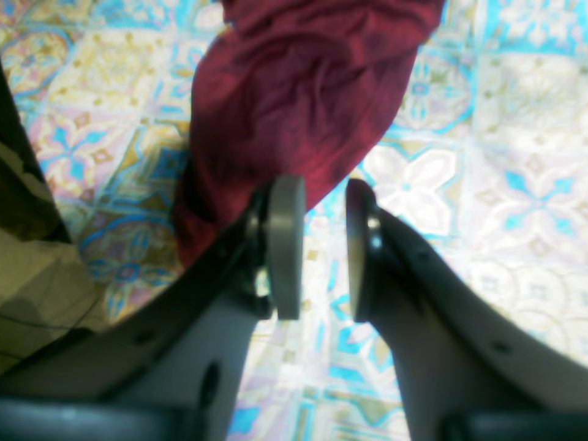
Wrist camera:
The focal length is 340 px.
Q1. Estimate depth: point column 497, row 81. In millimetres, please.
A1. Somewhere near 255 millimetres.

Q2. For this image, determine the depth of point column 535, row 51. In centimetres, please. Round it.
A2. Point column 535, row 51 sits about 26 centimetres away.

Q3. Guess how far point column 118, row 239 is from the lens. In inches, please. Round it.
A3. It's 10 inches away.

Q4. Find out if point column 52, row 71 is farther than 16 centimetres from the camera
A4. Yes.

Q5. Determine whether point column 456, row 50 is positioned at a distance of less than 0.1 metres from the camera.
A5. No.

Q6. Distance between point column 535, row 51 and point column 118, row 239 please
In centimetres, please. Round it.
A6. Best guess: 36 centimetres.

